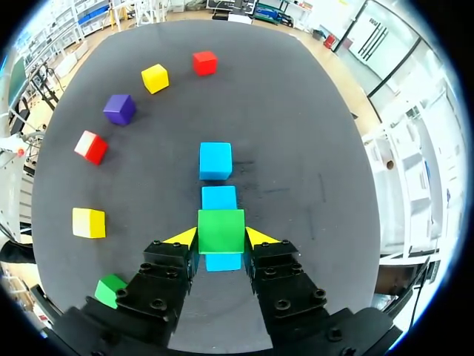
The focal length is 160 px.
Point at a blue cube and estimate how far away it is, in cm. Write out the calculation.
Location: (215, 153)
Opposite edges: (199, 161), (231, 161)
Span in the image = 231 − 199 = 32 px
Real span ≈ 3.0 cm
Distance from the camera = focal length × real span / span in the image = 160 × 3.0 / 32 = 15.0 cm
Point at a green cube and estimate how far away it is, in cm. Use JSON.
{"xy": [221, 228], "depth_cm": 9.6}
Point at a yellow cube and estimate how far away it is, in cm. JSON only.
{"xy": [155, 76], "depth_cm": 17.0}
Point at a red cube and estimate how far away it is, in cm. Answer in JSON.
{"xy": [204, 61], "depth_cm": 19.1}
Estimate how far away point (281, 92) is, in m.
0.23
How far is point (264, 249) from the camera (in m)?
0.07
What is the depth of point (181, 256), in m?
0.07
